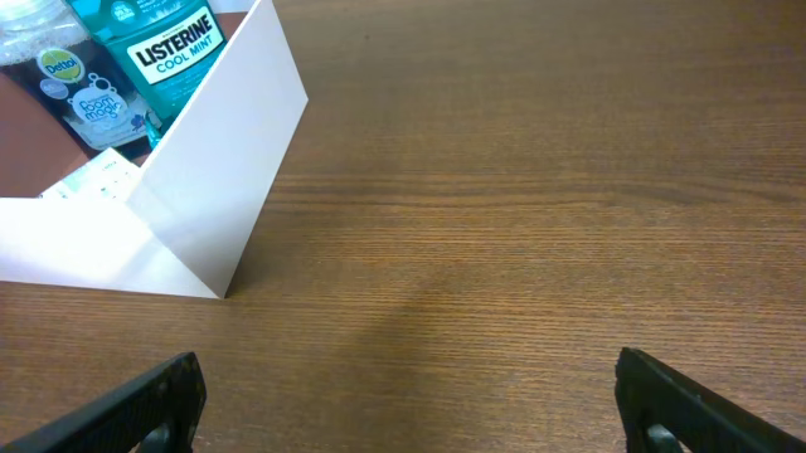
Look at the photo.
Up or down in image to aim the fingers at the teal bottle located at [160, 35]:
up
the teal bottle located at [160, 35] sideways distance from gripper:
14.6 centimeters left
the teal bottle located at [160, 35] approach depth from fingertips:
19.7 centimeters
